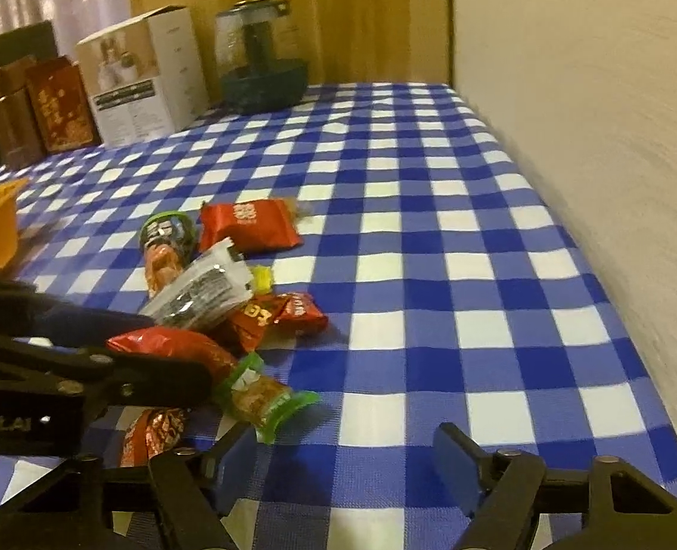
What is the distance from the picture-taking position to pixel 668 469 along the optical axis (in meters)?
0.138

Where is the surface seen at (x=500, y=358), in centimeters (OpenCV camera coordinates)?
(7.9, 3.9, 20.5)

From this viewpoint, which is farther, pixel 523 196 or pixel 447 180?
pixel 447 180

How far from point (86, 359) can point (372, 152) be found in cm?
36.8

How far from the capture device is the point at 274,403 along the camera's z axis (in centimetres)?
17.9

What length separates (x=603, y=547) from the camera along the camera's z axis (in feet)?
0.163

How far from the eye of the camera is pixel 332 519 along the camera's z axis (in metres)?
0.148

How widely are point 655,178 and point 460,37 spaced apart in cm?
51.2

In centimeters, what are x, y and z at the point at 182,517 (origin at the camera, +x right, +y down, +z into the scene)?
(-2.7, 4.0, 6.4)

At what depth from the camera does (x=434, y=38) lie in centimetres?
63.2

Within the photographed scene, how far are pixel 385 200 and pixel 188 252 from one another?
15.6cm

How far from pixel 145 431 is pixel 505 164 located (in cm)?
35.6

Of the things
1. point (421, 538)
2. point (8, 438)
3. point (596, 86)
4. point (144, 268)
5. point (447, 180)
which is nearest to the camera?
point (8, 438)

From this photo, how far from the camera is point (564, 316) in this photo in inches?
8.74

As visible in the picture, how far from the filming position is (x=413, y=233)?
1.003ft

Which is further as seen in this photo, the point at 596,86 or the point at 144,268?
the point at 144,268

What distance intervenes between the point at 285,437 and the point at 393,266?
134mm

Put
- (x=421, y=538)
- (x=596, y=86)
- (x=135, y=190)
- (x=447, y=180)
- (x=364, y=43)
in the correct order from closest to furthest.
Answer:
(x=421, y=538) → (x=596, y=86) → (x=447, y=180) → (x=135, y=190) → (x=364, y=43)

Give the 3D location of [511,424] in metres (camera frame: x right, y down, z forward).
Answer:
(0.075, 0.063, 0.174)

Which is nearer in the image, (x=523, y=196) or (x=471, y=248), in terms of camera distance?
(x=471, y=248)

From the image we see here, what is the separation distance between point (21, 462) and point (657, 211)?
1.153ft

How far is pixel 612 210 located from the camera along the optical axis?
0.759 ft

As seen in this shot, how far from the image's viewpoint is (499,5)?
0.389m
